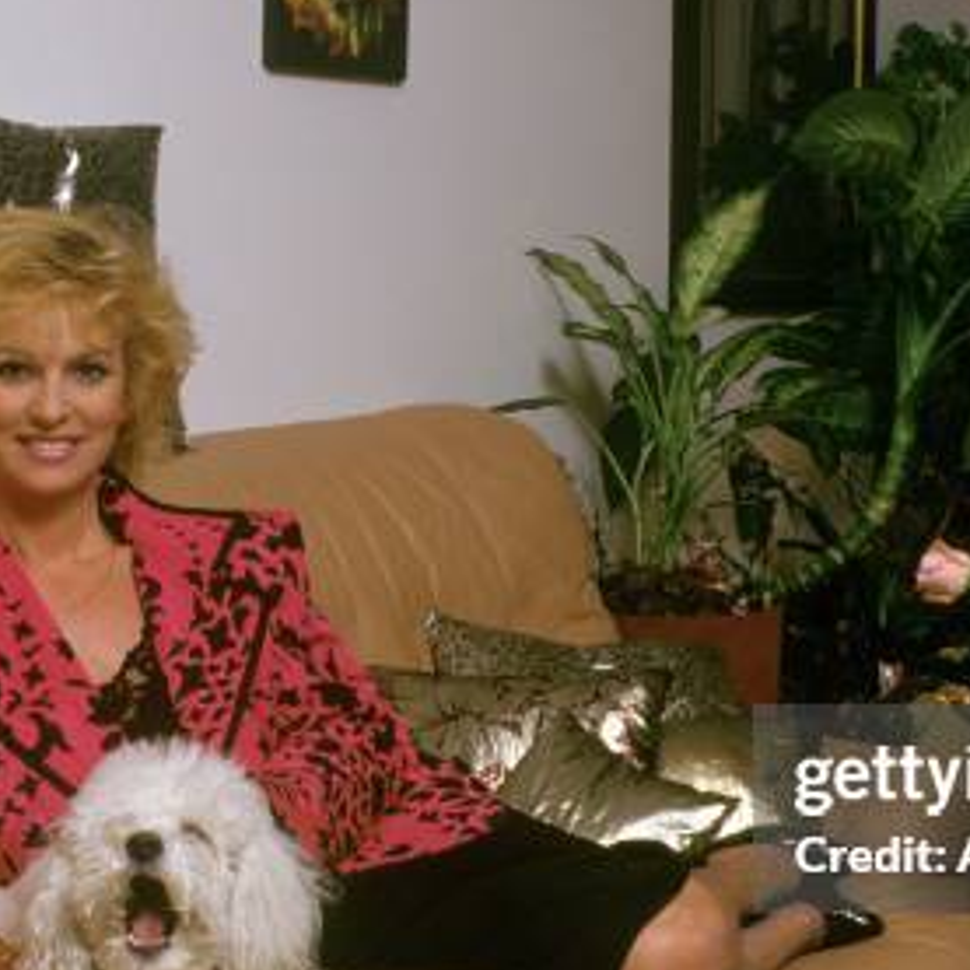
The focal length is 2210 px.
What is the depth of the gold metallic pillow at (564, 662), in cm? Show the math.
Edge pixels: (428, 650), (734, 689)
Actual size: about 38.1 cm
Size in pixels = sqrt((734 - 428)^2 + (689 - 650)^2) = 308 px
Depth = focal length * actual size / size in pixels = 2210 * 38.1 / 308 = 273.4 cm
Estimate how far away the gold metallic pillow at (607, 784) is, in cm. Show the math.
Edge pixels: (525, 749), (708, 844)
Actual size: about 23.3 cm
Size in pixels = sqrt((708 - 525)^2 + (844 - 749)^2) = 206 px
Depth = focal length * actual size / size in pixels = 2210 * 23.3 / 206 = 250.0 cm
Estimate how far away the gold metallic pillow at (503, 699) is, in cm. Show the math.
Edge pixels: (379, 686), (670, 686)
Actual size: about 33.3 cm
Size in pixels = 670 - 379 = 291 px
Depth = focal length * actual size / size in pixels = 2210 * 33.3 / 291 = 252.9 cm
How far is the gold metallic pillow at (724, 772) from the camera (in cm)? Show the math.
Edge pixels: (700, 714), (727, 837)
Actual size: about 15.2 cm
Size in pixels = sqrt((727 - 700)^2 + (837 - 714)^2) = 126 px
Depth = focal length * actual size / size in pixels = 2210 * 15.2 / 126 = 266.6 cm
